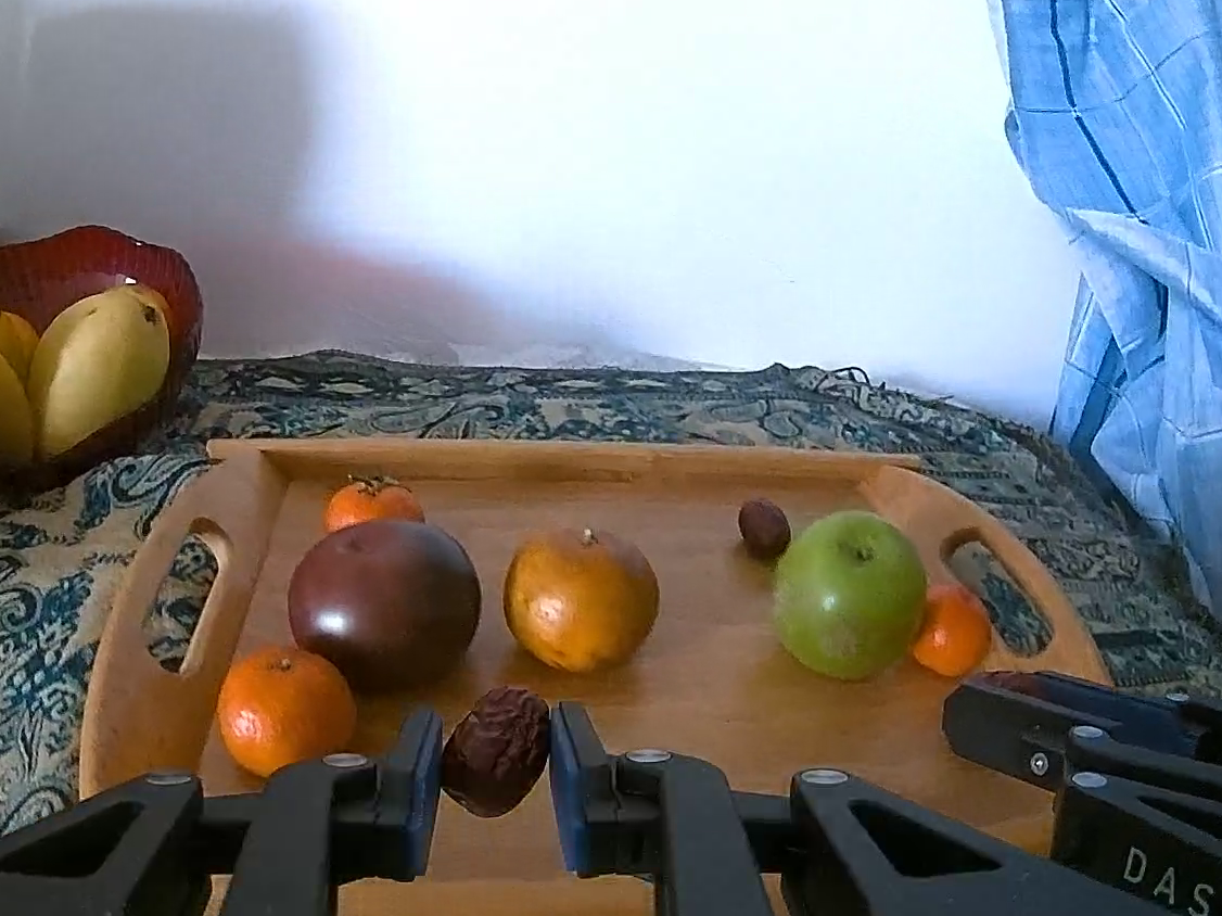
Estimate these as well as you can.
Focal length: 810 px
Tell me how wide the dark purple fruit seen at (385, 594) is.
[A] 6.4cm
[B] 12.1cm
[A]
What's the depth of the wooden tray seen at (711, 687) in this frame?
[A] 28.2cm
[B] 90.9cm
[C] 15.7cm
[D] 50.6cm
[A]
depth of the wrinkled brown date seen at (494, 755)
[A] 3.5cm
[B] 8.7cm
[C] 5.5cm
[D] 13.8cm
[D]
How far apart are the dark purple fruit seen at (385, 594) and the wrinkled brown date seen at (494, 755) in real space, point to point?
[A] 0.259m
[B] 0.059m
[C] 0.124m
[C]
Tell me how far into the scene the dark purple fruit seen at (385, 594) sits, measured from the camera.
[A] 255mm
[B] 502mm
[A]
